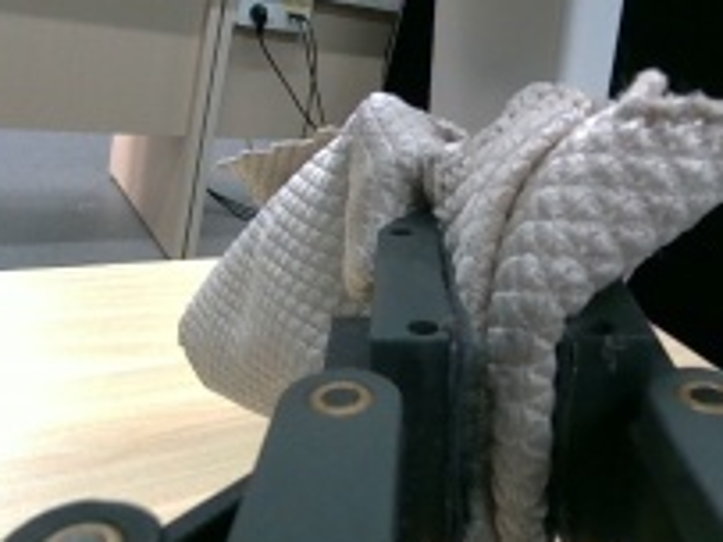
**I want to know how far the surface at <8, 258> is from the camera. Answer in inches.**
70 in

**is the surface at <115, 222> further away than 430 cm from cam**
no

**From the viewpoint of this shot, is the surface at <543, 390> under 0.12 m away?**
yes

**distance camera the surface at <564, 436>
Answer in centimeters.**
8 cm

